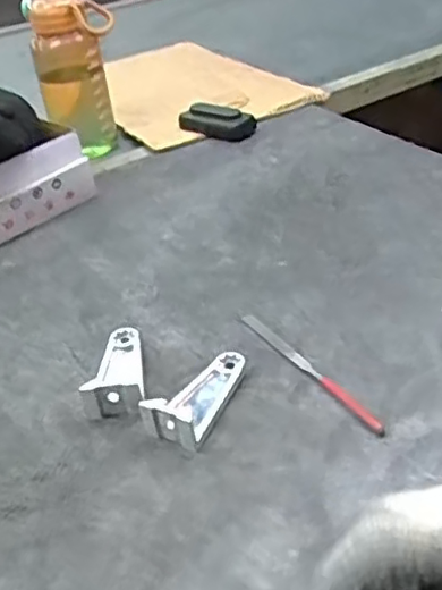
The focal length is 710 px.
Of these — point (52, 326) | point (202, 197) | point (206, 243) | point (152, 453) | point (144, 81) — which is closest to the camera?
point (152, 453)

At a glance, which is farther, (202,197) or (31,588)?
(202,197)

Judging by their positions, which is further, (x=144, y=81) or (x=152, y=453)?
(x=144, y=81)

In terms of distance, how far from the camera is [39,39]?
917mm

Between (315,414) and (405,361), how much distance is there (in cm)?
9.1

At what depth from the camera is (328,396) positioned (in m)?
0.54

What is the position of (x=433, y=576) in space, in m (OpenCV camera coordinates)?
(0.079, 0.104, 0.265)

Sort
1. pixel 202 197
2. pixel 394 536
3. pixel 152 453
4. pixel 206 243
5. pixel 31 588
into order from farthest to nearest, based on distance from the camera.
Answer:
pixel 202 197
pixel 206 243
pixel 152 453
pixel 31 588
pixel 394 536

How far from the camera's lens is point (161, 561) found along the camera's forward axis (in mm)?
444

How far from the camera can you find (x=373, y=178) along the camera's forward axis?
0.82 m

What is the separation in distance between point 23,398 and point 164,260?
8.30 inches

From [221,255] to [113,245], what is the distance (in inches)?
4.86

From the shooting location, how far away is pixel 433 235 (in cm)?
71.7

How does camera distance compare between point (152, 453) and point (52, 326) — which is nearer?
point (152, 453)

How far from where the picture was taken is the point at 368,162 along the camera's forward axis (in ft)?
2.82

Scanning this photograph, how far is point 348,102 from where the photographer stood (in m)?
1.14

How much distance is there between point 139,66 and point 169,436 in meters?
0.90

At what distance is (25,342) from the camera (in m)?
0.65

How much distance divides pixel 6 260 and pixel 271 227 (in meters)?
0.28

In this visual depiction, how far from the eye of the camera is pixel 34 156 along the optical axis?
78.1 cm

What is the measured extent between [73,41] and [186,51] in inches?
17.13

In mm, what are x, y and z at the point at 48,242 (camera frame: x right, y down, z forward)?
(-187, -58, 788)

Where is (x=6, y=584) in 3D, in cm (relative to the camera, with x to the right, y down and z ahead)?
(-12.8, 17.3, 44.7)
